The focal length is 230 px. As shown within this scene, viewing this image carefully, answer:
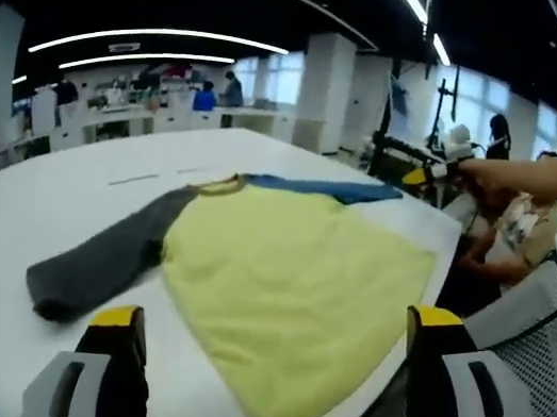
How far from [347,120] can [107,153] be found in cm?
470.6

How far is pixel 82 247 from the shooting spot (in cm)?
22.2

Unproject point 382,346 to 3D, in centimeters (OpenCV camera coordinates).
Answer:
(10.5, 13.7, 17.7)

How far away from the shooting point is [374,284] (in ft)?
0.853

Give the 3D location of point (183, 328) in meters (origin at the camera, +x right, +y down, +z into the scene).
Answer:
(-0.088, 0.112, 0.176)

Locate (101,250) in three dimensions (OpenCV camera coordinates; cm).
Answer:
(-23.6, 5.4, 23.0)

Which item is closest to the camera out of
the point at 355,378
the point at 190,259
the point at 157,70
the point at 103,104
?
the point at 355,378

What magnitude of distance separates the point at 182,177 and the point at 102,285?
347 millimetres

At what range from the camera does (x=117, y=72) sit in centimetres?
357.7

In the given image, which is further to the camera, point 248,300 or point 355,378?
point 248,300

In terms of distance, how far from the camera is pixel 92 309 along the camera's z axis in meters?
0.156

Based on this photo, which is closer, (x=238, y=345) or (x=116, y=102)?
(x=238, y=345)

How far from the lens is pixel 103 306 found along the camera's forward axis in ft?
0.538

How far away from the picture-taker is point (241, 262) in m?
0.269

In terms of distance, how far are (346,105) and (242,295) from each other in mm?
4733

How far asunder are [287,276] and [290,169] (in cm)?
42.2

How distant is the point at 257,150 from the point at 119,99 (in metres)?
4.993

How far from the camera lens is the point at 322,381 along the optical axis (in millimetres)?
144

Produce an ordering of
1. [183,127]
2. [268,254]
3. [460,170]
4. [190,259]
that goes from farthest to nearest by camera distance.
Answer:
[183,127]
[460,170]
[268,254]
[190,259]

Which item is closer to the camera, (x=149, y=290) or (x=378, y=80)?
(x=149, y=290)

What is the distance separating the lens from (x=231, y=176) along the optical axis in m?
0.532

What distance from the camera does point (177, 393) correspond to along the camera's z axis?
4.63 inches

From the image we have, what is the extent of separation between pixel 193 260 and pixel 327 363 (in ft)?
0.627
